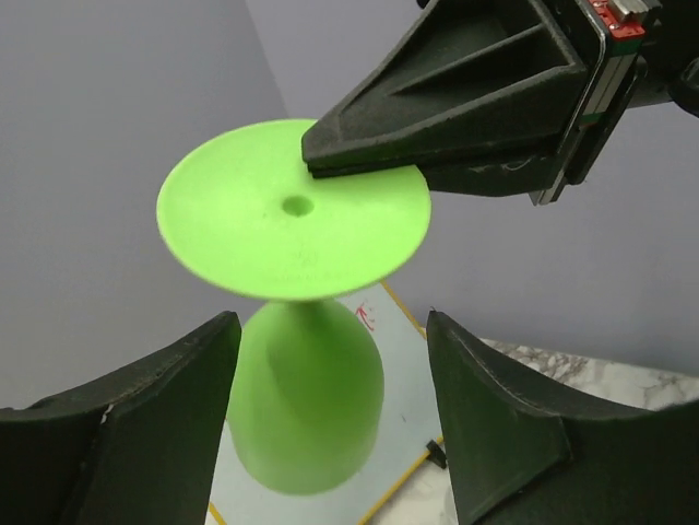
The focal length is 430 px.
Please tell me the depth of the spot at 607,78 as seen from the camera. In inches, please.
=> 4.4 inches
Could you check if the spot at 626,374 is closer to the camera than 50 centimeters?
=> no
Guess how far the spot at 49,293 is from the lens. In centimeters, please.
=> 47.9 centimeters
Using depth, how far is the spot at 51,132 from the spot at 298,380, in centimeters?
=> 47.5 centimeters
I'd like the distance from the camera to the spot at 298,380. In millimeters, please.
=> 161 millimeters
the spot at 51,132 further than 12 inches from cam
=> yes
